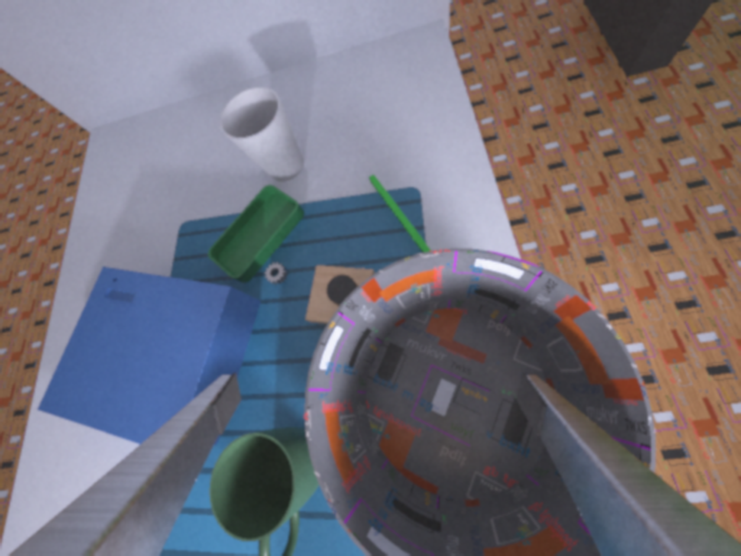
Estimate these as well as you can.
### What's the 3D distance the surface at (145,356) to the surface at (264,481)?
About 20 cm.

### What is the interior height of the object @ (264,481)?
About 10 cm.

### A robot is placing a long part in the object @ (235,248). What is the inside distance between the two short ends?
About 14 cm.

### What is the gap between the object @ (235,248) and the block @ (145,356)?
About 2 cm.

